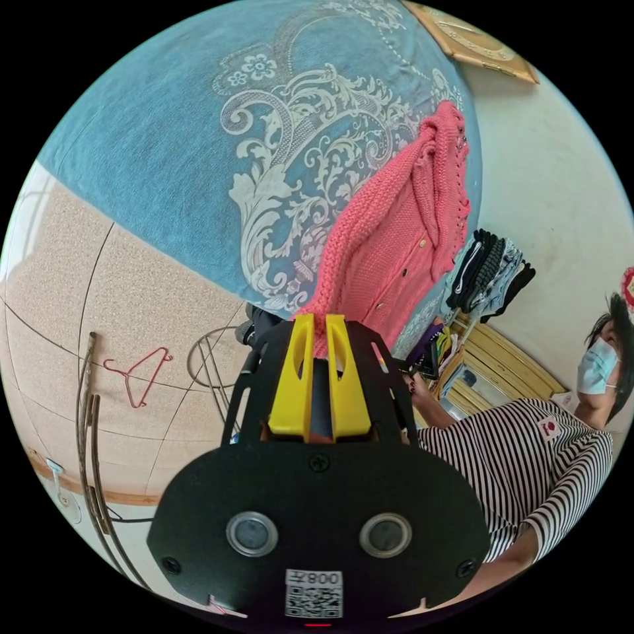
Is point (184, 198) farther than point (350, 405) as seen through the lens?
Yes

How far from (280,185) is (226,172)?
64mm

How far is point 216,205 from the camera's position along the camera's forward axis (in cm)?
14.4

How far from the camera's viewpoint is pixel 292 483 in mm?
41

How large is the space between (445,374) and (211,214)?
1.341 m

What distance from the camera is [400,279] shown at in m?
0.416

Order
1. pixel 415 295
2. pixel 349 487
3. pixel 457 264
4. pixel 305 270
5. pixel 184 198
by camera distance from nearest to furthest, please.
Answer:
pixel 349 487, pixel 184 198, pixel 305 270, pixel 415 295, pixel 457 264

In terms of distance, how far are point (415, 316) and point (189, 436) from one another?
5.735 ft

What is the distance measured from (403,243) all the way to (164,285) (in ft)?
2.712

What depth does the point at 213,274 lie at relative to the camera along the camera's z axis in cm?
19.9

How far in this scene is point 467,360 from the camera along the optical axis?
1607mm

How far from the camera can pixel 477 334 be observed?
160.6 cm

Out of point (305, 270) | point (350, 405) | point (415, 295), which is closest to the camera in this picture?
point (350, 405)

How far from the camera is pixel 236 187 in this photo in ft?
0.479

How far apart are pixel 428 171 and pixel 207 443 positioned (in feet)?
6.850

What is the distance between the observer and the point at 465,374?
159.2 centimetres

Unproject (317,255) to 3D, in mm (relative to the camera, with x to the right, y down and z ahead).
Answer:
(-3, -96, 256)

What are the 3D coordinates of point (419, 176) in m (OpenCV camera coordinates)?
(0.188, -0.274, 0.251)

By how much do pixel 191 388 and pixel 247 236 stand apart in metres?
1.088

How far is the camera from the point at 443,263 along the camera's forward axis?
53.2 centimetres

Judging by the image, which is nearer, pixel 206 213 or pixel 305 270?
pixel 206 213

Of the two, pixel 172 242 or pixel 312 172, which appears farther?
pixel 312 172

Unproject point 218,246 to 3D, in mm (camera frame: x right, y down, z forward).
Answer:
(-109, -82, 173)
